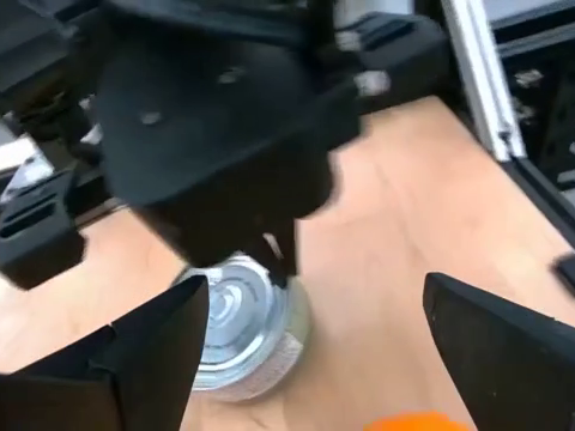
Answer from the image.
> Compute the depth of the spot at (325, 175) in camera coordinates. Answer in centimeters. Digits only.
8.5
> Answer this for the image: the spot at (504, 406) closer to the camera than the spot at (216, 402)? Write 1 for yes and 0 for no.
1
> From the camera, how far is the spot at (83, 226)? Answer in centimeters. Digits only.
14.9
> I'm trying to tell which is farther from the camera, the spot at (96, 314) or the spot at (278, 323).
spot at (96, 314)
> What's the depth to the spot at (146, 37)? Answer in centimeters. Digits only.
10.4
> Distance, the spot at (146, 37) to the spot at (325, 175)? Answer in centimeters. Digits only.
6.3
